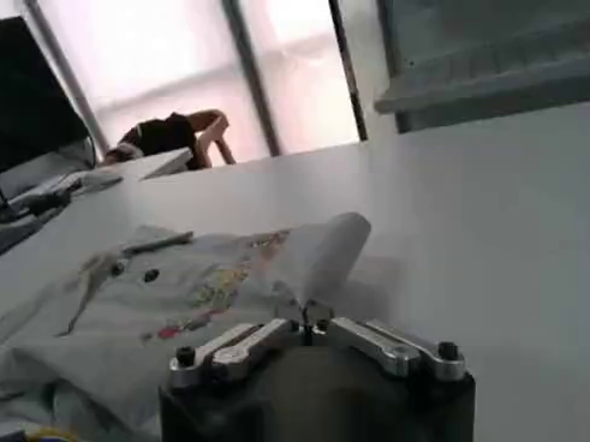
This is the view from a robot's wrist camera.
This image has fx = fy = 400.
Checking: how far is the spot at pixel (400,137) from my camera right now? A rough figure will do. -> 552 millimeters
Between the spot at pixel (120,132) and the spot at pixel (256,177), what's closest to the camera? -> the spot at pixel (256,177)
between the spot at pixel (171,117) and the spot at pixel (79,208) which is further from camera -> the spot at pixel (171,117)
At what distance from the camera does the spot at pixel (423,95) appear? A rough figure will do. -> 989 millimeters
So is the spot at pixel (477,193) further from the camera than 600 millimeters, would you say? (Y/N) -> N
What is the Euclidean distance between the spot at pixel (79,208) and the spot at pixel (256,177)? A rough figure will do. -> 408 millimeters
